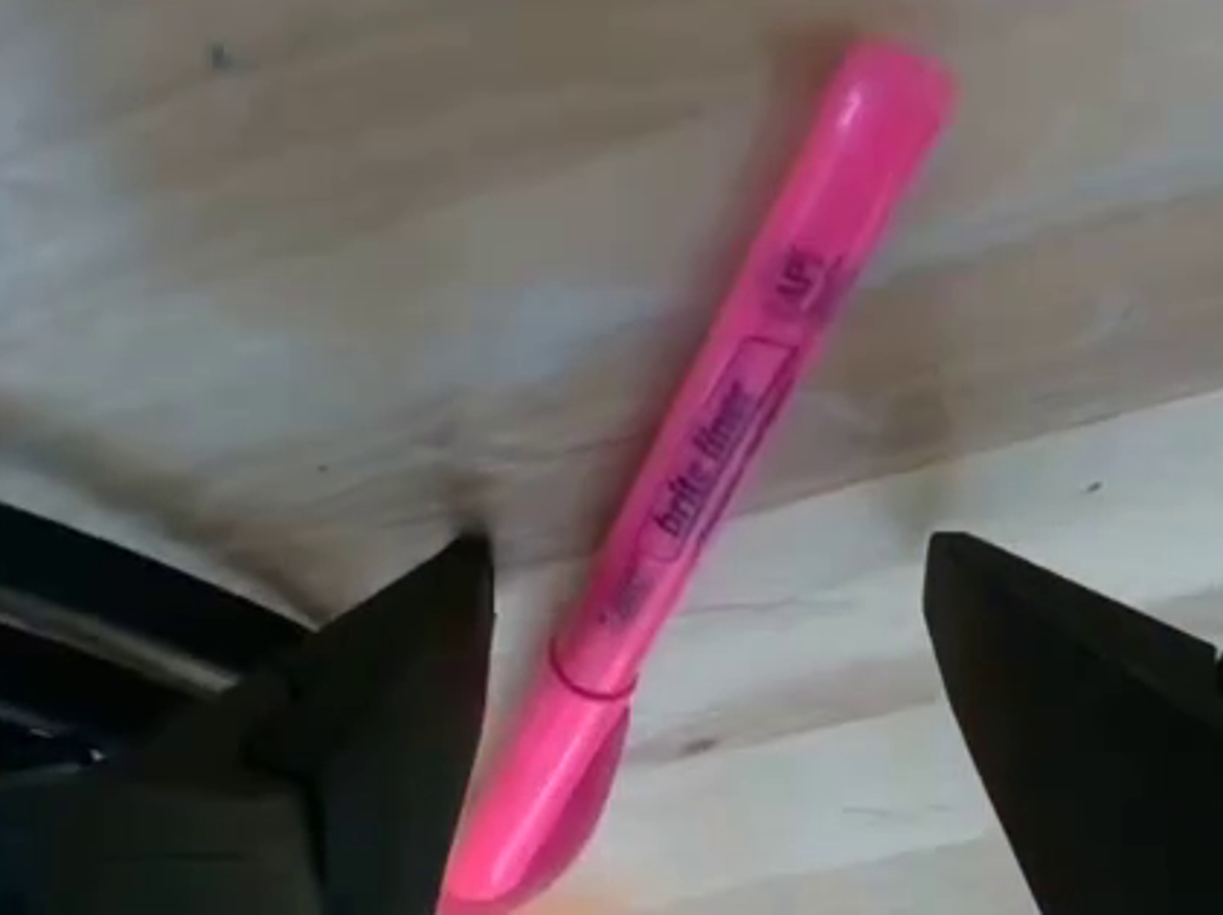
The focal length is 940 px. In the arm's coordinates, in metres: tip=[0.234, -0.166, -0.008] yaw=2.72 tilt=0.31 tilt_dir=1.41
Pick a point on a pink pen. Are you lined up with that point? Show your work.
Pink pen: pixel (733, 437)
Where the gripper would land: (702, 554)
Gap right in the picture ≈ 0.001 m
Gap up in the picture ≈ 0.022 m
Picture right, in the arm's axes = (cos(yaw), sin(yaw)) = (cos(2.72), sin(2.72)) = (-0.912, 0.409)
Picture up, in the arm's axes = (-sin(yaw), cos(yaw)) = (-0.409, -0.912)
Move = gap right · picture right + gap up · picture up = 0.001 · (-0.912, 0.409) + 0.022 · (-0.409, -0.912) = (-0.010, -0.020) m
Target = tip + move = (0.234, -0.166) + (-0.010, -0.020) = (0.224, -0.186) m
Distance to move = √((-0.010)² + (-0.020)²) = 0.022 m
Lined up (within 0.02 m)? 0.022 ≥ 0.02, so no
